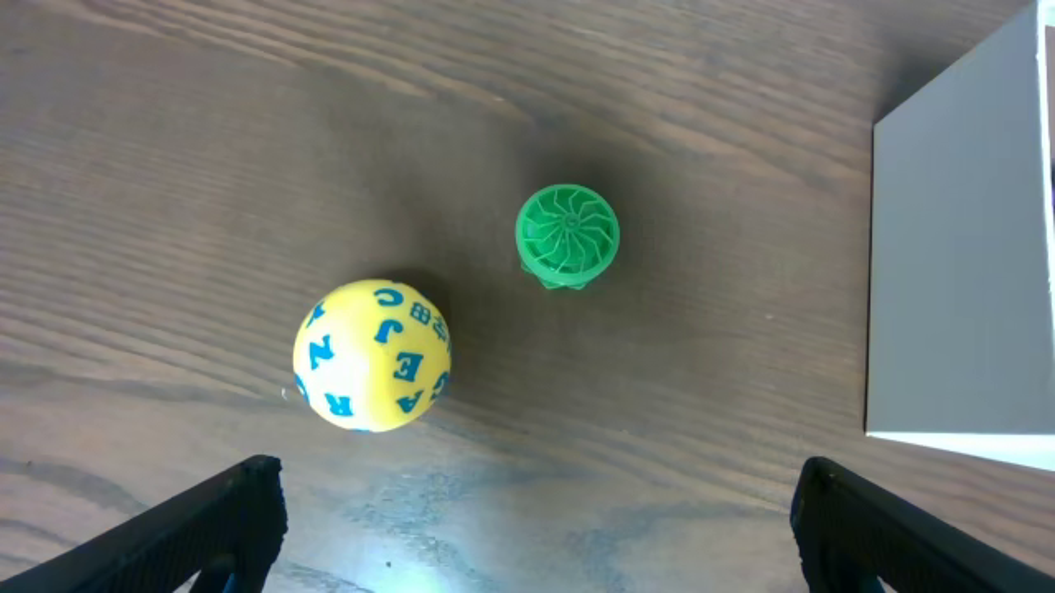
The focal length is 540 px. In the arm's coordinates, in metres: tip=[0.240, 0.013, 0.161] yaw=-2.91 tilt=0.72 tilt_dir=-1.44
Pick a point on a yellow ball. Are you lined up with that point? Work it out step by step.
Yellow ball: pixel (371, 348)
Spot straight below the gripper: (497, 458)
Error right in the picture ~ -0.052 m
Error up in the picture ~ 0.042 m
Picture right, in the arm's axes = (cos(yaw), sin(yaw)) = (cos(-2.91), sin(-2.91)) = (-0.973, -0.230)
Picture up, in the arm's axes = (-sin(yaw), cos(yaw)) = (0.230, -0.973)
Move = error right * picture right + error up * picture up = -0.052 * (-0.973, -0.230) + 0.042 * (0.230, -0.973) = (0.060, -0.029) m
New position = tip + move = (0.240, 0.013) + (0.060, -0.029) = (0.300, -0.016) m
Length of the move = sqrt(0.060**2 + (-0.029)**2) = 0.067 m
Lined up (within 0.02 m)? 0.067 >= 0.02, so no
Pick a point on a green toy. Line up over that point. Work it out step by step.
Green toy: pixel (566, 221)
Spot straight below the gripper: (497, 458)
Error right in the picture ~ 0.030 m
Error up in the picture ~ 0.112 m
Picture right, in the arm's axes = (cos(yaw), sin(yaw)) = (cos(-2.91), sin(-2.91)) = (-0.973, -0.230)
Picture up, in the arm's axes = (-sin(yaw), cos(yaw)) = (0.230, -0.973)
Move = error right * picture right + error up * picture up = 0.030 * (-0.973, -0.230) + 0.112 * (0.230, -0.973) = (-0.003, -0.116) m
New position = tip + move = (0.240, 0.013) + (-0.003, -0.116) = (0.237, -0.103) m
Length of the move = sqrt((-0.003)**2 + (-0.116)**2) = 0.116 m
Lined up before moving (within 0.02 m)? 0.116 >= 0.02, so no
